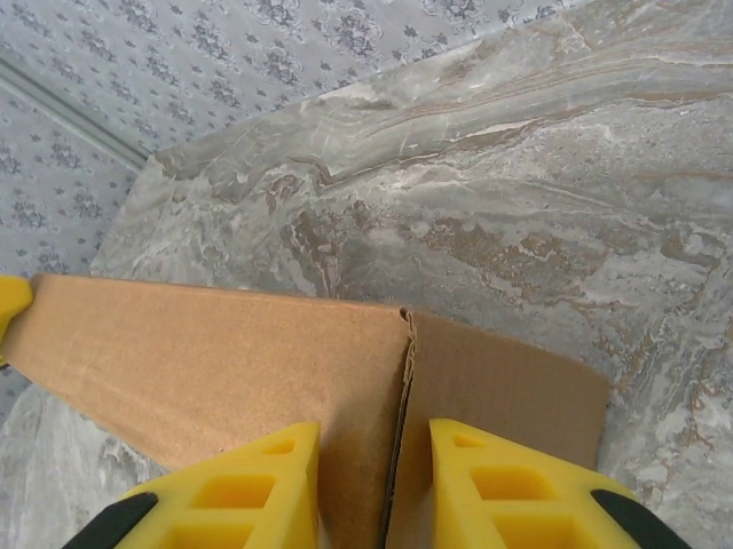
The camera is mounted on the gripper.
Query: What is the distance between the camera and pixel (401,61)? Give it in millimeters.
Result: 460 mm or so.
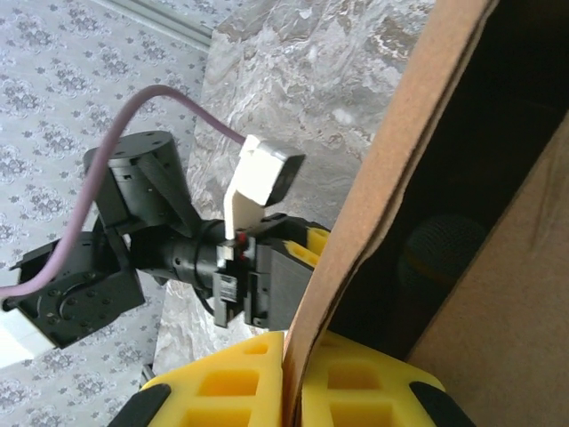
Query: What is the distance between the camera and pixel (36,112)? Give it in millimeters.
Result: 609 mm or so.
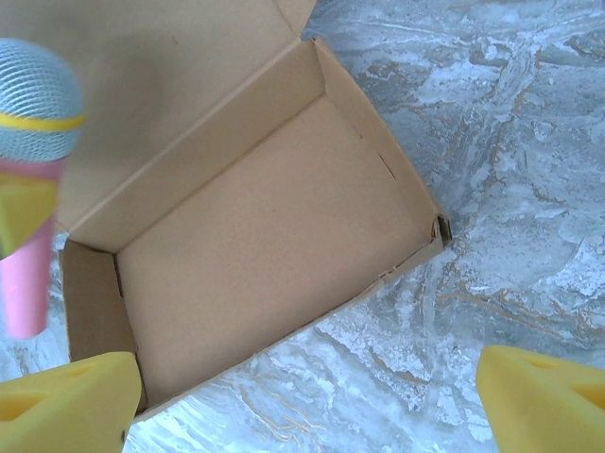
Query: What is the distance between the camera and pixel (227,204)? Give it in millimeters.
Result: 323 mm or so.
